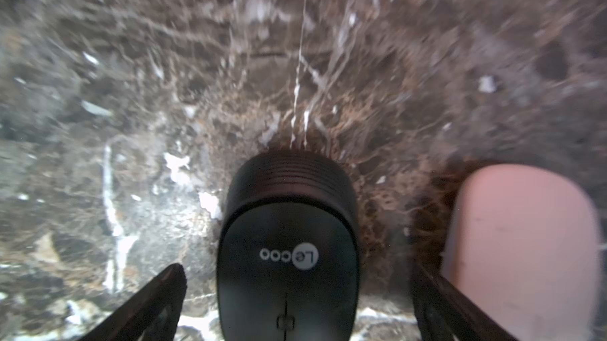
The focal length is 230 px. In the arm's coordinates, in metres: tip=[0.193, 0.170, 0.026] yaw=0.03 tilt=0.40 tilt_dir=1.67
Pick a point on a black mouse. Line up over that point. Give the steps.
Black mouse: at (287, 245)
Going straight down, the gripper lands at: (297, 274)
Offset right in the image ≈ -0.003 m
Offset up in the image ≈ 0.020 m
Image right, in the arm's axes = (cos(yaw), sin(yaw)) = (cos(0.03), sin(0.03)) = (1.000, 0.030)
Image up, in the arm's axes = (-sin(yaw), cos(yaw)) = (-0.030, 1.000)
Move = offset right × image right + offset up × image up = -0.003 × (1.000, 0.030) + 0.020 × (-0.030, 1.000) = (-0.004, 0.020) m
Goal = tip + move = (0.193, 0.170) + (-0.004, 0.020) = (0.189, 0.190) m
Distance to move = √((-0.004)² + 0.020²) = 0.02040 m
Already lined up (within 0.02 m)? 0.02040 ≥ 0.02, so no
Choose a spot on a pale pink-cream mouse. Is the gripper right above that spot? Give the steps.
Pale pink-cream mouse: at (520, 245)
Going straight down, the gripper lands at: (297, 274)
Offset right in the image ≈ 0.091 m
Offset up in the image ≈ 0.014 m
Image right, in the arm's axes = (cos(yaw), sin(yaw)) = (cos(0.03), sin(0.03)) = (1.000, 0.030)
Image up, in the arm's axes = (-sin(yaw), cos(yaw)) = (-0.030, 1.000)
Move = offset right × image right + offset up × image up = 0.091 × (1.000, 0.030) + 0.014 × (-0.030, 1.000) = (0.091, 0.017) m
Goal = tip + move = (0.193, 0.170) + (0.091, 0.017) = (0.284, 0.187) m
Distance to move = √(0.091² + 0.017²) = 0.093 m
Lined up (within 0.02 m)? 0.093 ≥ 0.02, so no
